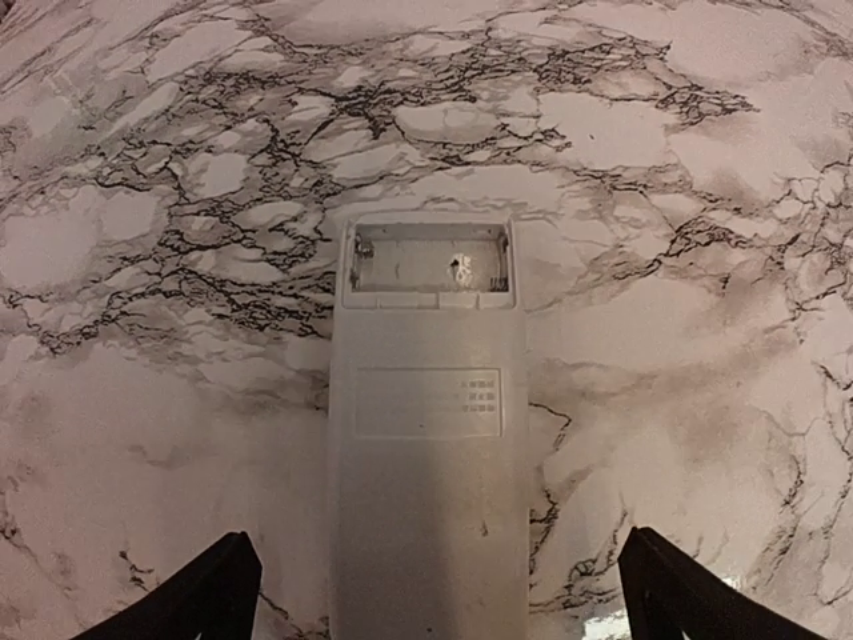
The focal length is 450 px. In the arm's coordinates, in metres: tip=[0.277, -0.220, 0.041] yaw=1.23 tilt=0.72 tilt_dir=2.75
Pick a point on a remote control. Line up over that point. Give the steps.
Remote control: pixel (427, 522)
Going straight down, the gripper lands at: (437, 553)
Error right in the image ≈ -0.002 m
Error up in the image ≈ 0.009 m
Image right, in the arm's axes = (cos(yaw), sin(yaw)) = (cos(1.23), sin(1.23)) = (0.334, 0.942)
Image up, in the arm's axes = (-sin(yaw), cos(yaw)) = (-0.942, 0.334)
Move = error right · image right + error up · image up = -0.002 · (0.334, 0.942) + 0.009 · (-0.942, 0.334) = (-0.009, 0.001) m
Target = tip + move = (0.277, -0.220) + (-0.009, 0.001) = (0.268, -0.219) m
Distance to move = √((-0.009)² + 0.001²) = 0.009 m
Lined up to begin with (within 0.02 m)? 0.009 < 0.02, so yes
